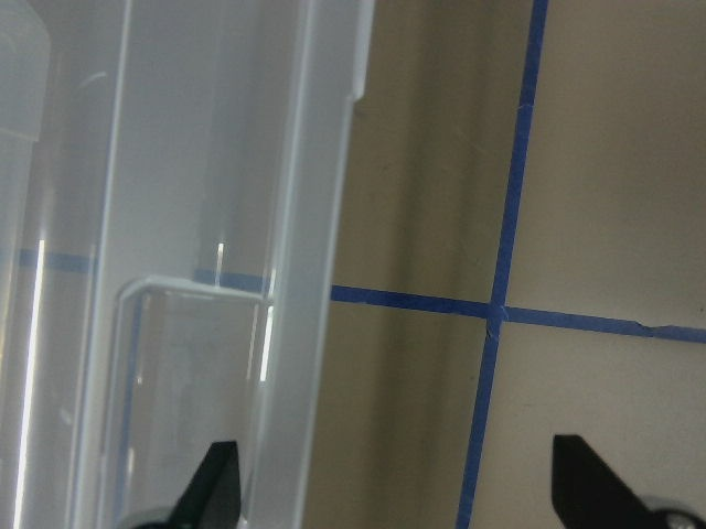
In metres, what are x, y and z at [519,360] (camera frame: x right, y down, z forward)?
(0.110, 0.065, 0.344)

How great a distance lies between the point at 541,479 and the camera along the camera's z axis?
353 millimetres

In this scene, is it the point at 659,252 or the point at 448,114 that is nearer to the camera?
the point at 448,114

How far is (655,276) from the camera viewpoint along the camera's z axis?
1.152 feet

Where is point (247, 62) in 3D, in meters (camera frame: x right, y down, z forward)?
(-0.065, -0.122, 0.309)

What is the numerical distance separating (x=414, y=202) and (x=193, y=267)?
0.144 m

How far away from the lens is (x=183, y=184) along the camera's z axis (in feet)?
1.019

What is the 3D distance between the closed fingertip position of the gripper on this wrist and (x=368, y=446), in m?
0.188

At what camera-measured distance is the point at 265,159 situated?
1.034 ft

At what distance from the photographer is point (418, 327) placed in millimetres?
335

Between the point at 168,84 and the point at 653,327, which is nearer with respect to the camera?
the point at 168,84

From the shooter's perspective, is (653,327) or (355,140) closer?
(355,140)

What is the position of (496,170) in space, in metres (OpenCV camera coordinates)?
(0.092, -0.061, 0.333)

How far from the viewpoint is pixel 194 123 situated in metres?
0.308

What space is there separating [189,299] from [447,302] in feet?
0.537

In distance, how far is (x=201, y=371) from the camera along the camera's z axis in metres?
0.320

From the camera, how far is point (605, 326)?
34.9 centimetres

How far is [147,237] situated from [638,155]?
12.67 inches

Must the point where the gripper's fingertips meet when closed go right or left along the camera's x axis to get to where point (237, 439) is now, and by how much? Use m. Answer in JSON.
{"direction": "left", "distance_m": 0.086}

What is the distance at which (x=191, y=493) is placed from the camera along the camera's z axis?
116mm

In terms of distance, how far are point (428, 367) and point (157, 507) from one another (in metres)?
0.194

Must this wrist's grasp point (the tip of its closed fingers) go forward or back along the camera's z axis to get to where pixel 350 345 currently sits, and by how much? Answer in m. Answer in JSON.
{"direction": "forward", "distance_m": 0.170}

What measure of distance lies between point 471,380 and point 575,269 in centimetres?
10.2

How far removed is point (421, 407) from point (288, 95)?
8.54 inches

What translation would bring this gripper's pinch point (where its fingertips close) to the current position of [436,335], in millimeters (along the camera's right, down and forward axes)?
(41, -11, 176)
